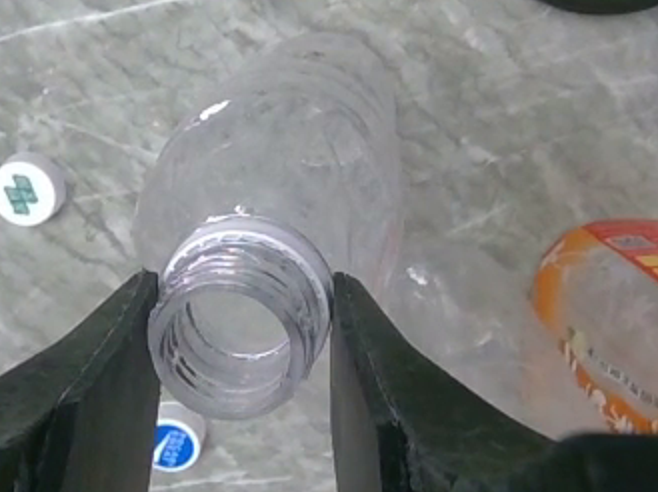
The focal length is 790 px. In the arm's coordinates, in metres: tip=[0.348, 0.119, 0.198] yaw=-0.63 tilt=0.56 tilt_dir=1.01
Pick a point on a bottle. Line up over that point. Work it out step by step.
Bottle: pixel (273, 193)
Where the gripper would land: (244, 287)
Offset right in the picture ≈ 0.004 m
Offset up in the picture ≈ 0.013 m
Picture right, in the arm's axes = (cos(yaw), sin(yaw)) = (cos(-0.63), sin(-0.63)) = (0.808, -0.589)
Picture up, in the arm's axes = (-sin(yaw), cos(yaw)) = (0.589, 0.808)
Move = offset right × picture right + offset up × picture up = 0.004 × (0.808, -0.589) + 0.013 × (0.589, 0.808) = (0.011, 0.008) m
Target = tip + move = (0.348, 0.119) + (0.011, 0.008) = (0.359, 0.127) m
Length of the move = √(0.011² + 0.008²) = 0.014 m
Lined up already (within 0.02 m)? 0.014 < 0.02, so yes
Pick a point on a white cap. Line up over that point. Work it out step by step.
White cap: pixel (29, 185)
Where the gripper would land: (244, 287)
Offset right in the picture ≈ -0.108 m
Offset up in the picture ≈ -0.037 m (as if seen from straight overhead; perspective puts the point's pixel above the landing spot)
Picture right, in the arm's axes = (cos(yaw), sin(yaw)) = (cos(-0.63), sin(-0.63)) = (0.808, -0.589)
Picture up, in the arm's axes = (-sin(yaw), cos(yaw)) = (0.589, 0.808)
Move = offset right × picture right + offset up × picture up = -0.108 × (0.808, -0.589) + (-0.037) × (0.589, 0.808) = (-0.109, 0.034) m
Target = tip + move = (0.348, 0.119) + (-0.109, 0.034) = (0.239, 0.153) m
Length of the move = √((-0.109)² + 0.034²) = 0.114 m
Lined up already (within 0.02 m)? 0.114 ≥ 0.02, so no
